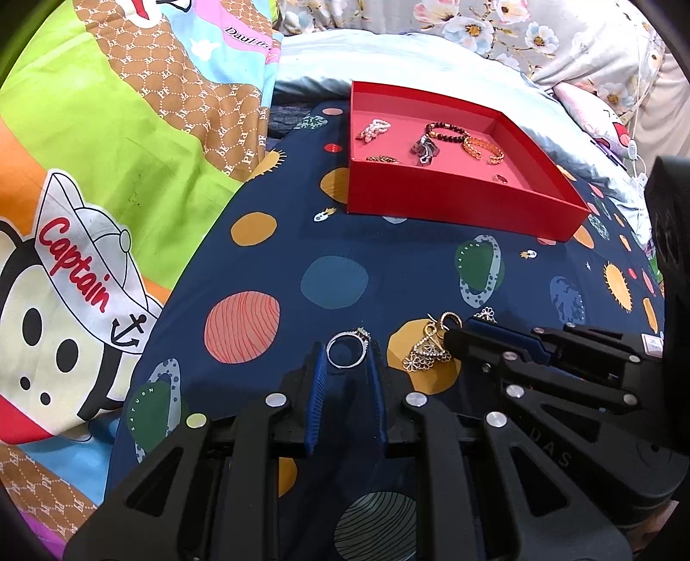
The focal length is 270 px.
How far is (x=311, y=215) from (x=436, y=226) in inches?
3.87

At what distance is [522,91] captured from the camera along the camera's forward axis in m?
0.625

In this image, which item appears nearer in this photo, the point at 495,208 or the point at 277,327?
the point at 277,327

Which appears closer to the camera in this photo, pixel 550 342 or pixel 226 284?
pixel 550 342

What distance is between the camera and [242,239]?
179 mm

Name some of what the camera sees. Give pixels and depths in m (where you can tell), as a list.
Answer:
- quilt (108, 151)
- pillow (388, 56): 0.481 m
- silver ring (346, 349)

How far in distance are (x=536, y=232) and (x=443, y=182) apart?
0.120 metres

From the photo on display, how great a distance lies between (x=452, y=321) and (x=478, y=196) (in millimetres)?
98

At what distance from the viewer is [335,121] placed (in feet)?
1.000

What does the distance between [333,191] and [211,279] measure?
0.398ft

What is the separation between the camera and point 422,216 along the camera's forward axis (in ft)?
0.652

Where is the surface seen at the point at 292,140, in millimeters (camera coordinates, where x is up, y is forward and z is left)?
(160, 268, 60)

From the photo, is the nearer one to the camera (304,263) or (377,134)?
(304,263)

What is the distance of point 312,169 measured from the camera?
23.3cm

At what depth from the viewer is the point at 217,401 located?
0.387 feet

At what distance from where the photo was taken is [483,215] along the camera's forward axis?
7.57 inches

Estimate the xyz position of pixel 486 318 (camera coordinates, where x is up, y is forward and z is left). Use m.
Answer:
(-0.025, 0.157, -0.093)

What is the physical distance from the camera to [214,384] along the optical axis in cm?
12.3
